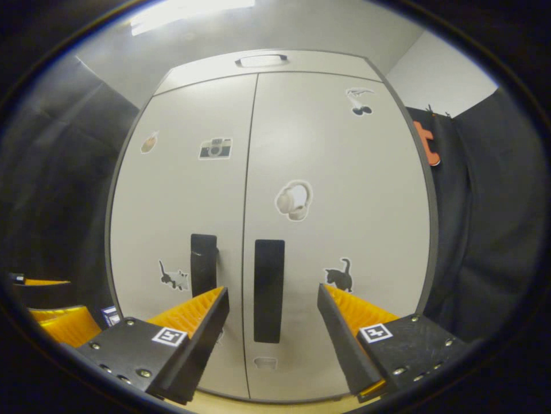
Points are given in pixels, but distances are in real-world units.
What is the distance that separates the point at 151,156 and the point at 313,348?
428mm

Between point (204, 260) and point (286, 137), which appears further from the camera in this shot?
point (286, 137)

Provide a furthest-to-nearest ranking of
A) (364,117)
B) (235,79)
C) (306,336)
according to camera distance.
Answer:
(235,79) → (364,117) → (306,336)

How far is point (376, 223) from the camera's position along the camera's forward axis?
0.661 ft

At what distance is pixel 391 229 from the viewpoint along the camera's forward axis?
198mm

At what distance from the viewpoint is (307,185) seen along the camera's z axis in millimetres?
220

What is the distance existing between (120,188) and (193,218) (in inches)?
7.49

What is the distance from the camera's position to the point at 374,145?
0.728 ft

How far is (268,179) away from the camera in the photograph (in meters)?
0.226

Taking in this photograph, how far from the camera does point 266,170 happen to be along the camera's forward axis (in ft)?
0.752

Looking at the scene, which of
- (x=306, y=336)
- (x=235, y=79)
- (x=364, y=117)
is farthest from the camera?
(x=235, y=79)

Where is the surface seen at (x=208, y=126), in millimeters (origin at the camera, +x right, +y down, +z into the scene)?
(-108, -149, 257)

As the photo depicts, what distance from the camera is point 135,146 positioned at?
268 millimetres

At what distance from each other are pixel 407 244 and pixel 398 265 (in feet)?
0.111

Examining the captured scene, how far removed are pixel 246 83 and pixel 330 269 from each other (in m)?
0.383

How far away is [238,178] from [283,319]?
0.698 ft

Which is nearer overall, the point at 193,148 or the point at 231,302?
the point at 231,302

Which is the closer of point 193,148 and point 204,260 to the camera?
point 204,260

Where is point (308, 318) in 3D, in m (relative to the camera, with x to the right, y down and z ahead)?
(0.042, 0.157, 0.187)

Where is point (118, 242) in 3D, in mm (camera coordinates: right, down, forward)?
(-277, 69, 230)

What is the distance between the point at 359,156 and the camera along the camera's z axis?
8.69 inches

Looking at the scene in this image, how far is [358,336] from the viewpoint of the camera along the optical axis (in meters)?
0.066

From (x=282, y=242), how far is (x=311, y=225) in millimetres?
44
